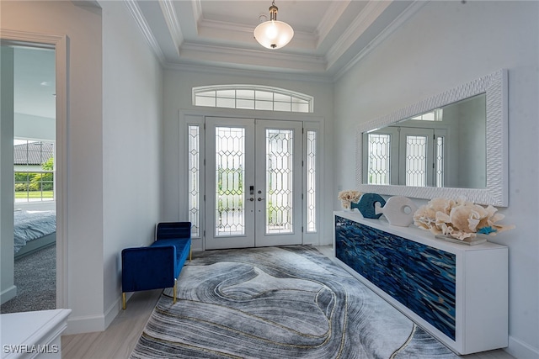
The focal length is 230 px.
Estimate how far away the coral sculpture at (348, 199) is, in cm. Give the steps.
Opposite edges: (338, 194), (362, 194)
Physical size ≈ 33.4 cm
Size in the image = 362 - 338 = 24 px
Depth = focal length · physical size / size in the image = 230 · 33.4 / 24 = 320.1 cm
